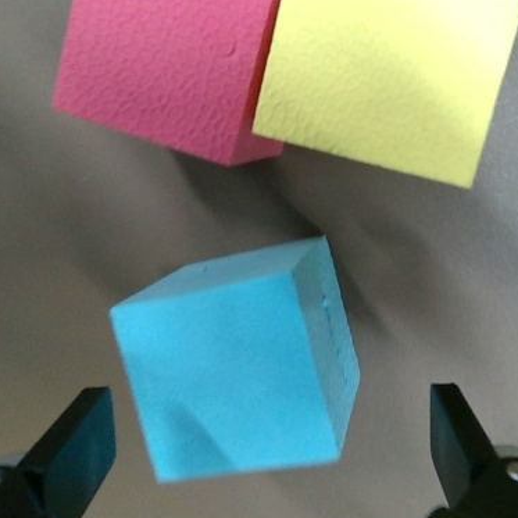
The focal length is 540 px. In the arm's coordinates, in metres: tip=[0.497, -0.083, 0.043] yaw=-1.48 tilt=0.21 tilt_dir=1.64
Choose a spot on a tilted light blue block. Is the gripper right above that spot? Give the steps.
Tilted light blue block: at (238, 363)
Where the gripper would land: (273, 393)
Gap right in the picture: about -0.008 m
Gap up in the picture: about 0.013 m
Picture right, in the arm's axes = (cos(yaw), sin(yaw)) = (cos(-1.48), sin(-1.48)) = (0.091, -0.996)
Picture up, in the arm's axes = (-sin(yaw), cos(yaw)) = (0.996, 0.091)
Move = gap right * picture right + gap up * picture up = -0.008 * (0.091, -0.996) + 0.013 * (0.996, 0.091) = (0.012, 0.009) m
Goal = tip + move = (0.497, -0.083) + (0.012, 0.009) = (0.509, -0.074) m
Length of the move = sqrt(0.012^2 + 0.009^2) = 0.015 m
Lined up (within 0.02 m)? 0.015 < 0.02, so yes
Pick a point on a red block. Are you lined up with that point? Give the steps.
Red block: at (168, 36)
Where the gripper would land: (273, 393)
Gap right in the picture: about -0.027 m
Gap up in the picture: about 0.106 m
Picture right, in the arm's axes = (cos(yaw), sin(yaw)) = (cos(-1.48), sin(-1.48)) = (0.091, -0.996)
Picture up, in the arm's axes = (-sin(yaw), cos(yaw)) = (0.996, 0.091)
Move = gap right * picture right + gap up * picture up = -0.027 * (0.091, -0.996) + 0.106 * (0.996, 0.091) = (0.103, 0.037) m
Goal = tip + move = (0.497, -0.083) + (0.103, 0.037) = (0.600, -0.046) m
Length of the move = sqrt(0.103^2 + 0.037^2) = 0.109 m
Lined up (within 0.02 m)? 0.109 >= 0.02, so no
